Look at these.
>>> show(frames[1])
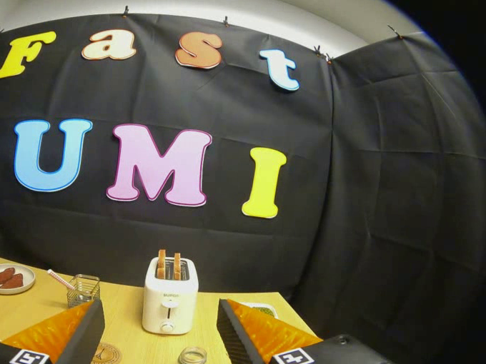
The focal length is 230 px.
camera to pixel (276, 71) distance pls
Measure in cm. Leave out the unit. 98.5
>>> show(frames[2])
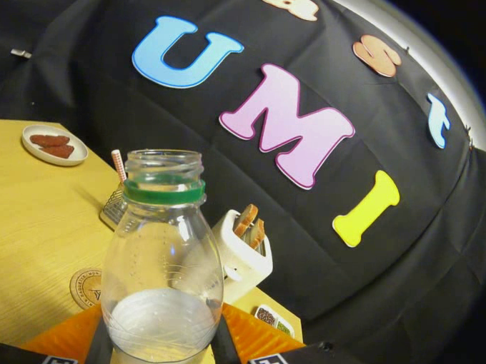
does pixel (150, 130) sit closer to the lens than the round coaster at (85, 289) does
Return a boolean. false
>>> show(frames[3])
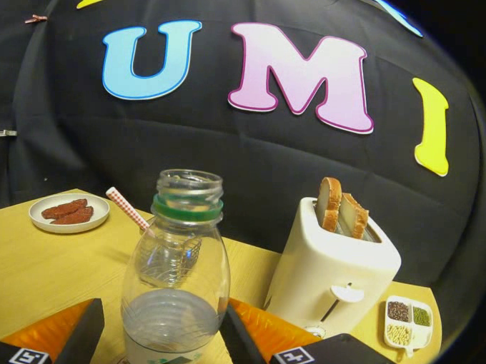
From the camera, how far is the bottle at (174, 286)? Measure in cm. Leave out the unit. 9.1
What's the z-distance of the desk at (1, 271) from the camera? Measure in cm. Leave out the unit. 18.5
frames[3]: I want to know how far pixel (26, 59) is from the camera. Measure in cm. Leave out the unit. 57.8
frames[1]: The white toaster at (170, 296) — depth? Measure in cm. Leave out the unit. 41.0
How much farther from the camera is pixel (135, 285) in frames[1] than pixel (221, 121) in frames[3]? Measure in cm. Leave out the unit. 15.8
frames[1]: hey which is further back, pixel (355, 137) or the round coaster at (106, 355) pixel (355, 137)
